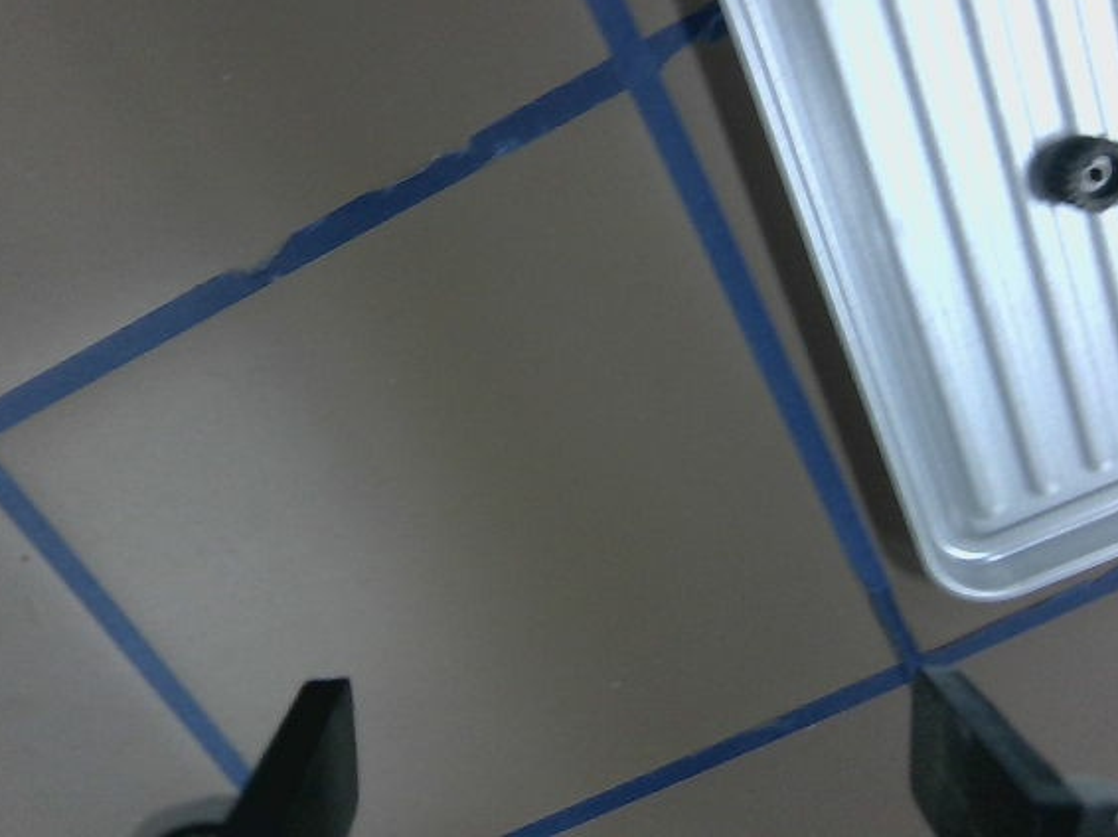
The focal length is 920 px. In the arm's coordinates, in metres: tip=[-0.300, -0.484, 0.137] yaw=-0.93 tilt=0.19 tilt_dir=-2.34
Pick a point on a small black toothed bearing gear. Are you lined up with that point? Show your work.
Small black toothed bearing gear: at (1083, 170)
Going straight down, the gripper lands at: (581, 414)
Error right in the picture ≈ 0.145 m
Error up in the picture ≈ 0.075 m
Picture right, in the arm's axes = (cos(yaw), sin(yaw)) = (cos(-0.93), sin(-0.93)) = (0.598, -0.802)
Picture up, in the arm's axes = (-sin(yaw), cos(yaw)) = (0.802, 0.598)
Move = error right · picture right + error up · picture up = 0.145 · (0.598, -0.802) + 0.075 · (0.802, 0.598) = (0.147, -0.071) m
Target = tip + move = (-0.300, -0.484) + (0.147, -0.071) = (-0.153, -0.555) m
Length of the move = √(0.147² + (-0.071)²) = 0.163 m
Lined up (within 0.02 m)? 0.163 ≥ 0.02, so no
